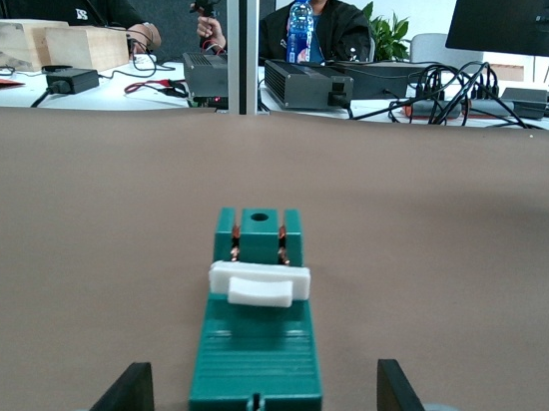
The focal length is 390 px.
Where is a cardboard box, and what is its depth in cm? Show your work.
Location: (99, 49)
Endpoints: (49, 48), (127, 48)
Apparent size = 127 - 49 = 78 px
True size ≈ 19.7 cm
Depth = focal length * true size / apparent size = 390 * 19.7 / 78 = 98.5 cm
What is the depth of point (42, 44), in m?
0.863
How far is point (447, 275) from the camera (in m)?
0.234
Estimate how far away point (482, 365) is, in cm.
17.2
